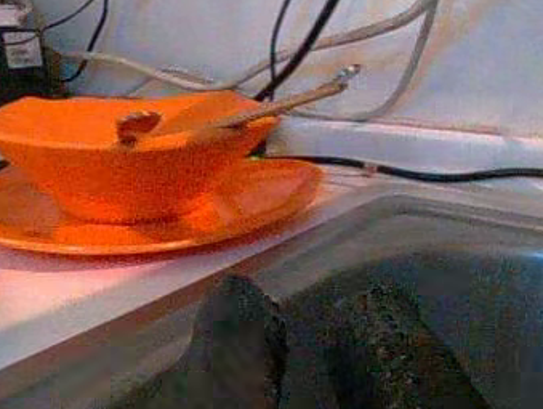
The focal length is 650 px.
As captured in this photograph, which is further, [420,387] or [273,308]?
[273,308]

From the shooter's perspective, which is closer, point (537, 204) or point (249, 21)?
point (537, 204)

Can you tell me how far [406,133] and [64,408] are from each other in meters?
0.349

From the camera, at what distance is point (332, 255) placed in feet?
1.123

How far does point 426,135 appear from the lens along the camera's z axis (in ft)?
1.574

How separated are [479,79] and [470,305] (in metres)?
0.173

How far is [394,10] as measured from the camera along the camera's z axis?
18.22 inches

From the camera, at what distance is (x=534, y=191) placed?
0.431m

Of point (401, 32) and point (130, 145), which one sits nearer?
point (130, 145)

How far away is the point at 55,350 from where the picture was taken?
0.239m

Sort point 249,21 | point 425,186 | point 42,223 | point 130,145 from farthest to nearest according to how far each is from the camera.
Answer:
point 249,21 → point 425,186 → point 42,223 → point 130,145

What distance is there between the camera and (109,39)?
0.653 meters

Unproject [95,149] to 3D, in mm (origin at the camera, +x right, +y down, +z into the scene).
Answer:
(-87, -26, 318)

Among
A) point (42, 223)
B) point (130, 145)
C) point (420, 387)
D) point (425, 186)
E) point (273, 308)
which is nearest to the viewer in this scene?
point (420, 387)

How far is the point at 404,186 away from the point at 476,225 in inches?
3.37

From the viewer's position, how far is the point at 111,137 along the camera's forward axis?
451 millimetres

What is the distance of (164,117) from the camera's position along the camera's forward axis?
18.23 inches

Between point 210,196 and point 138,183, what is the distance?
6.6 cm

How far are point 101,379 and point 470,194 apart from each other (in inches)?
11.61

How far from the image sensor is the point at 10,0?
0.720 meters

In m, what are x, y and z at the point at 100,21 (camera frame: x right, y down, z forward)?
(-0.170, -0.180, 0.651)

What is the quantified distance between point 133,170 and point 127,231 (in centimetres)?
4.5

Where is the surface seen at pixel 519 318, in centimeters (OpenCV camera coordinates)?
(13.6, 6.3, 35.0)
